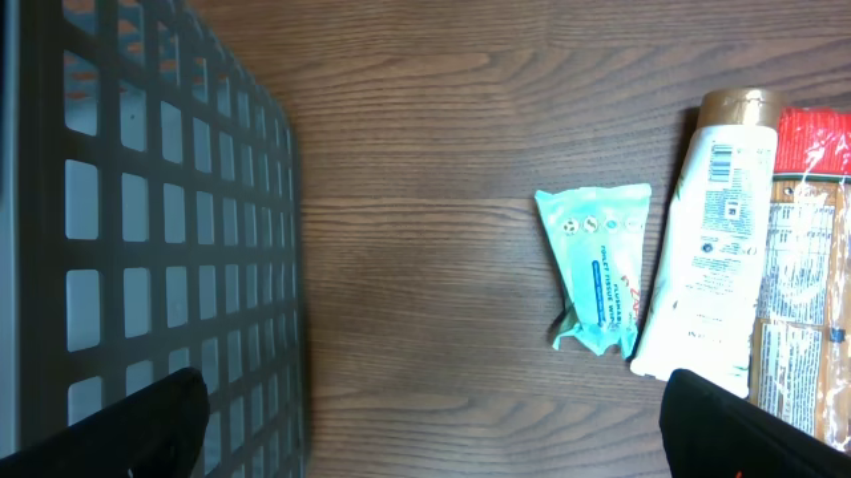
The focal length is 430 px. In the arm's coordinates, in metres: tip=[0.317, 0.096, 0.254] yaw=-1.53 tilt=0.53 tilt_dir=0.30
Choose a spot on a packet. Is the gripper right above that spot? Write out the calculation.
Packet: pixel (799, 360)
Spot straight below the gripper: (473, 300)
Error right in the image ≈ 0.220 m
Error up in the image ≈ -0.033 m
Image right, in the arm's axes = (cos(yaw), sin(yaw)) = (cos(-1.53), sin(-1.53)) = (0.041, -0.999)
Image up, in the arm's axes = (-sin(yaw), cos(yaw)) = (0.999, 0.041)
Move = error right × image right + error up × image up = 0.220 × (0.041, -0.999) + (-0.033) × (0.999, 0.041) = (-0.024, -0.221) m
Target = tip + move = (0.317, 0.096) + (-0.024, -0.221) = (0.293, -0.125) m
Distance to move = √((-0.024)² + (-0.221)²) = 0.222 m
Lined up (within 0.02 m)? 0.222 ≥ 0.02, so no
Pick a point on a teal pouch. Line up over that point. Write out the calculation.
Teal pouch: pixel (592, 217)
Spot straight below the gripper: (473, 300)
Error right in the image ≈ 0.088 m
Error up in the image ≈ 0.064 m
Image right, in the arm's axes = (cos(yaw), sin(yaw)) = (cos(-1.53), sin(-1.53)) = (0.041, -0.999)
Image up, in the arm's axes = (-sin(yaw), cos(yaw)) = (0.999, 0.041)
Move = error right × image right + error up × image up = 0.088 × (0.041, -0.999) + 0.064 × (0.999, 0.041) = (0.068, -0.085) m
Target = tip + move = (0.317, 0.096) + (0.068, -0.085) = (0.385, 0.011) m
Distance to move = √(0.068² + (-0.085)²) = 0.109 m
Lined up to begin with (within 0.02 m)? 0.109 ≥ 0.02, so no
